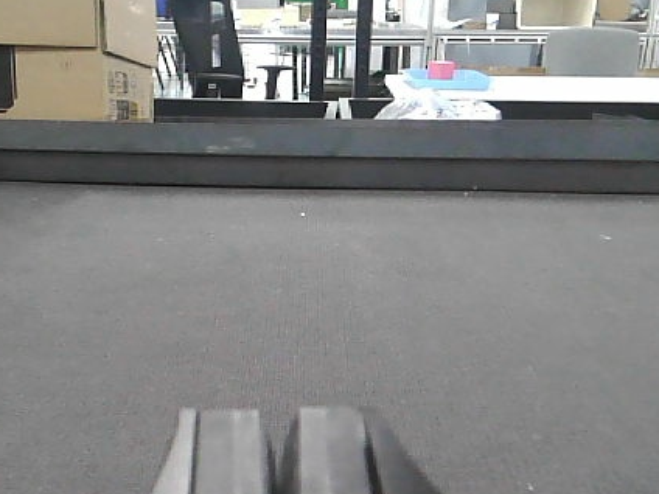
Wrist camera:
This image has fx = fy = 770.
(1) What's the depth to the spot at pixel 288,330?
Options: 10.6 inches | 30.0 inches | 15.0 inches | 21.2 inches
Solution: 21.2 inches
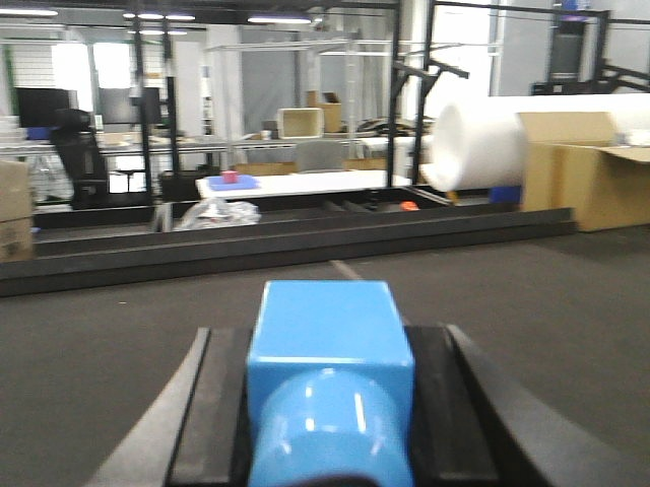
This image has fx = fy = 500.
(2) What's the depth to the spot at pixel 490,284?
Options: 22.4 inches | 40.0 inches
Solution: 40.0 inches
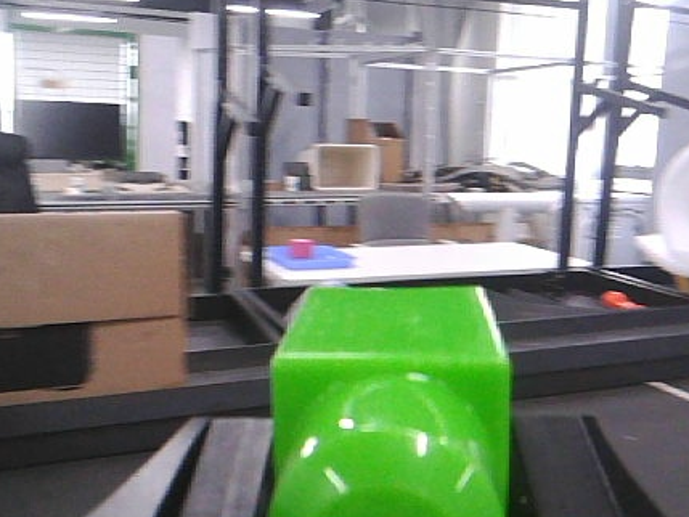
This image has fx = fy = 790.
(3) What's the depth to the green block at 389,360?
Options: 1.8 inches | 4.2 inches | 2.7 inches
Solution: 4.2 inches
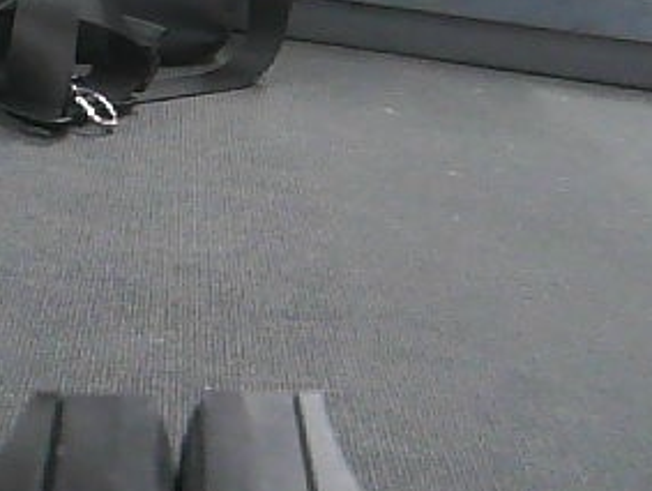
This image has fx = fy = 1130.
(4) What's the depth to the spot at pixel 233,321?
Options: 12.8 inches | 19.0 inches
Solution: 19.0 inches
